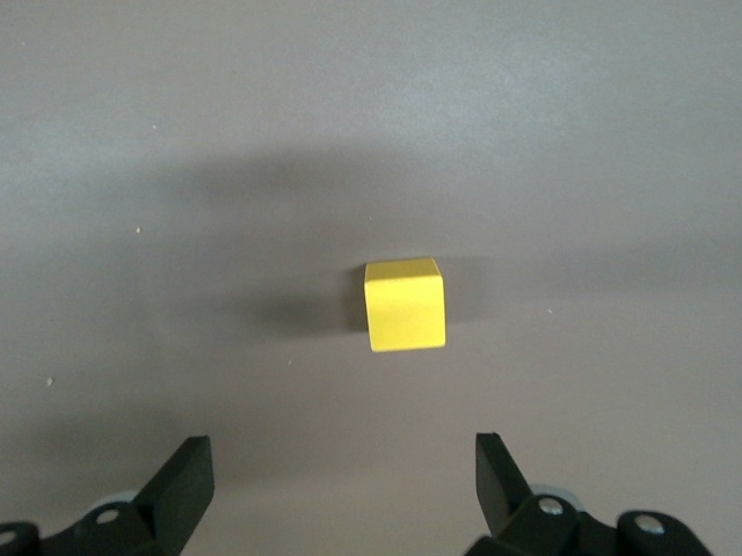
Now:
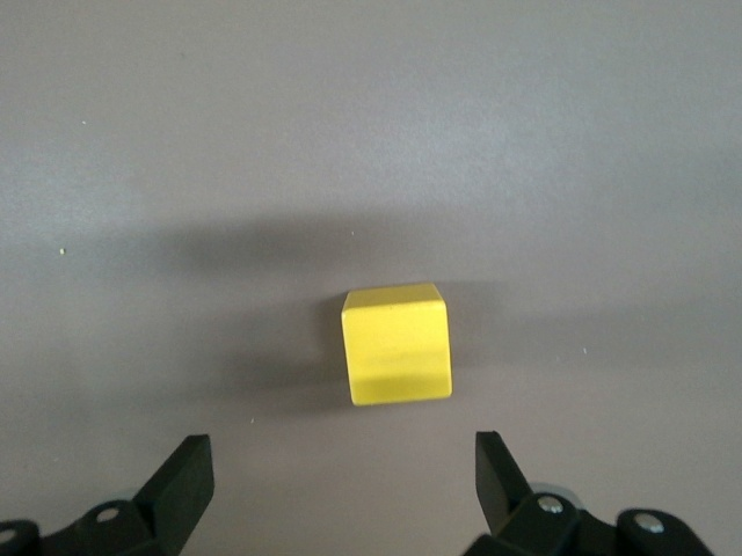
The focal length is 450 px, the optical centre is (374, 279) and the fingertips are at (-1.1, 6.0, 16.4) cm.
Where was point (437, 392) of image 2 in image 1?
[435, 342]
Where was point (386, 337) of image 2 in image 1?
[397, 303]
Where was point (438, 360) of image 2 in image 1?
[436, 319]
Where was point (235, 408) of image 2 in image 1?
[275, 352]
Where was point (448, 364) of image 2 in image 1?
[443, 323]
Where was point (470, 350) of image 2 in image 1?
[460, 309]
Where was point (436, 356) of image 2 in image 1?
[434, 316]
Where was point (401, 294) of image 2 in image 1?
[408, 268]
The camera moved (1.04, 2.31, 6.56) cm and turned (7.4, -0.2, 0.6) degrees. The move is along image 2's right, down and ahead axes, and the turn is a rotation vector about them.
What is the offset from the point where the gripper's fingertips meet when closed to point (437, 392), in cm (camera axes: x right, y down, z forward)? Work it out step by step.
Match in image 1: (435, 342)
Lens distortion: small, but the parallax is too slight for a reliable depth
Depth ~ 21.3 cm
Right of the camera = (x - centre x) * depth / focal length = (437 - 374) * 21.3 / 450 = 3.0 cm
Down from the camera = (y - centre y) * depth / focal length = (392 - 279) * 21.3 / 450 = 5.3 cm
Offset = (right, down, depth) - fingertips = (3.0, 5.3, 21.3) - (-1.1, 6.0, 16.4) = (4.1, -0.7, 4.9) cm
Is that point where the fingertips would close? no
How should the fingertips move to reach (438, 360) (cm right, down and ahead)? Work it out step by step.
Match in image 1: (436, 319)
Lens distortion: small
Corrected for the turn = (436, 319) rotated by (-7.4, 0.2, -0.6) degrees = (440, 378)
Shift in y = 378 - 360 = 18 px
Pixels from centre = 378 - 279 = 99 px
Depth = (focal length * move down - pixels from centre * move ahead) / shift = (450 * 2.31 - 99 * 6.56) / 18 = (1039.5 - 649.44) / 18 = 390.06 / 18 = 21.7 cm
Right of the camera = (x - centre x) * depth / focal length = (438 - 374) * 21.7 / 450 = 3.1 cm
Down from the camera = (y - centre y) * depth / focal length = (360 - 279) * 21.7 / 450 = 3.9 cm
Offset = (right, down, depth) - fingertips = (3.1, 3.9, 21.7) - (-1.1, 6.0, 16.4) = (4.2, -2.1, 5.3) cm
Is that point where the fingertips would close? no
